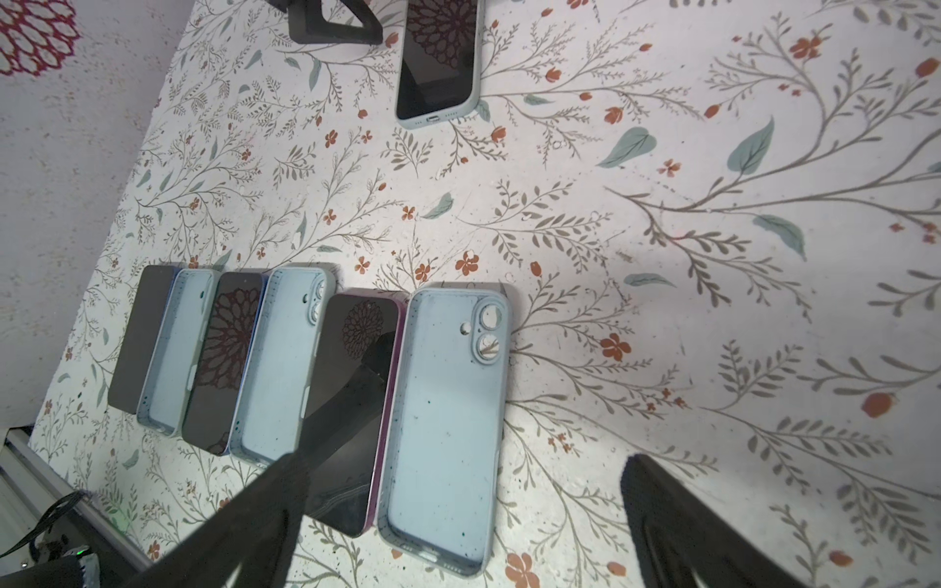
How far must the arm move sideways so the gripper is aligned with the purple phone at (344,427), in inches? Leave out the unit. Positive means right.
-3.3
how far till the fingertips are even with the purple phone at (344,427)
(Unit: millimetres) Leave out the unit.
104
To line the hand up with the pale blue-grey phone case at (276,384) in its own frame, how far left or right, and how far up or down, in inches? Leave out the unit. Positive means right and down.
[-6.2, 4.1]
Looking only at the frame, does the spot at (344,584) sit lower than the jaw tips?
yes
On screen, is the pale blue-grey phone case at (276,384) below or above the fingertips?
above
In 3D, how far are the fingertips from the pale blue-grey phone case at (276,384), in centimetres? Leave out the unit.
24.1
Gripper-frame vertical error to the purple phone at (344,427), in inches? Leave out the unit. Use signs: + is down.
3.9
